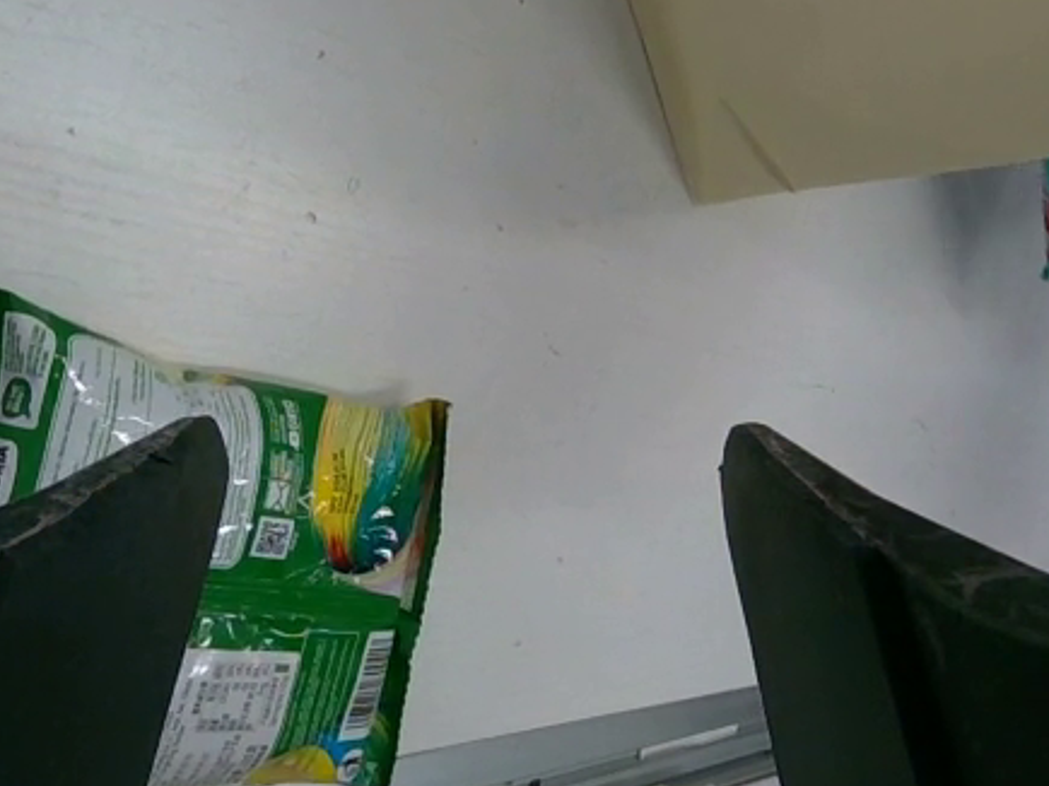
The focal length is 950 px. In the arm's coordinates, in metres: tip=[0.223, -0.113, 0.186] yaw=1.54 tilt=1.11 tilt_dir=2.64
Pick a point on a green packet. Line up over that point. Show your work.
Green packet: at (292, 681)
Going straight down, the gripper lands at: (99, 410)
Gap right in the picture ≈ 0.048 m
Gap up in the picture ≈ -0.082 m
Picture right, in the arm's axes = (cos(yaw), sin(yaw)) = (cos(1.54), sin(1.54)) = (0.031, 1.000)
Picture up, in the arm's axes = (-sin(yaw), cos(yaw)) = (-1.000, 0.031)
Move = gap right · picture right + gap up · picture up = 0.048 · (0.031, 1.000) + (-0.082) · (-1.000, 0.031) = (0.083, 0.045) m
New position = tip + move = (0.223, -0.113) + (0.083, 0.045) = (0.306, -0.068) m
Length of the move = √(0.083² + 0.045²) = 0.094 m
Lined up before the move (within 0.02 m)? 0.094 ≥ 0.02, so no
